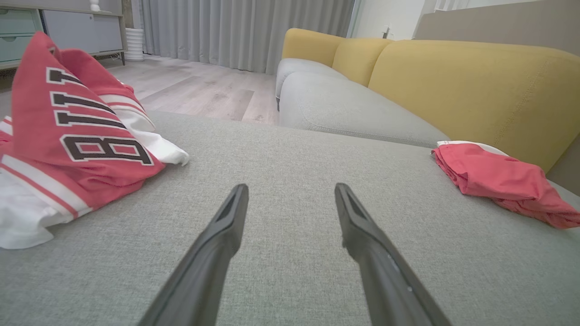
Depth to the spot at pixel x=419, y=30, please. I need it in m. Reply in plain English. About 1.61 m.
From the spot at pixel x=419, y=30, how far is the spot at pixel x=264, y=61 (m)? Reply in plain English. It's about 2.37 m.
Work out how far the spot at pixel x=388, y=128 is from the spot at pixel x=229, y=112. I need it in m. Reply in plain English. Just about 1.22 m.
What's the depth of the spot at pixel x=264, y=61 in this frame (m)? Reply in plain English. About 3.43 m.
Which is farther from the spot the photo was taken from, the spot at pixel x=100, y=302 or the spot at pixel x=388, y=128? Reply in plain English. Farther: the spot at pixel x=388, y=128
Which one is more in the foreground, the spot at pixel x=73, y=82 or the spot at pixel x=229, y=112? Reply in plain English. The spot at pixel x=73, y=82, it seems.
